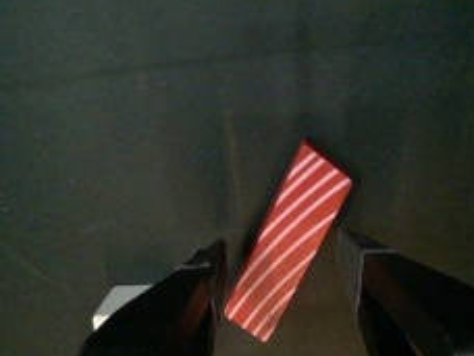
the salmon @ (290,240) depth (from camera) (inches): 5
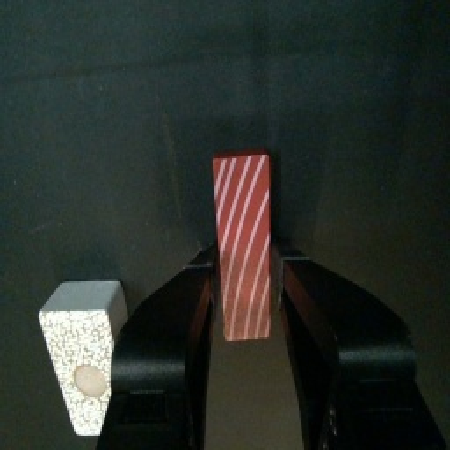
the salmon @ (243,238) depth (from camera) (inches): 5
